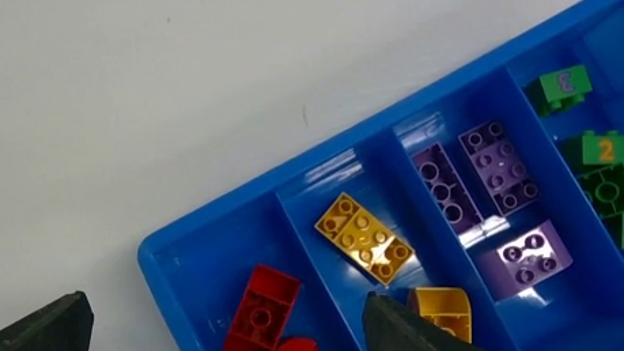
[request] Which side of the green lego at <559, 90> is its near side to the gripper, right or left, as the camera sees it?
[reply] left
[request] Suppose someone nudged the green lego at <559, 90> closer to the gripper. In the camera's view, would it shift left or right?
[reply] left
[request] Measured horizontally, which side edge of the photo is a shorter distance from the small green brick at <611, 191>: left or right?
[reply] right
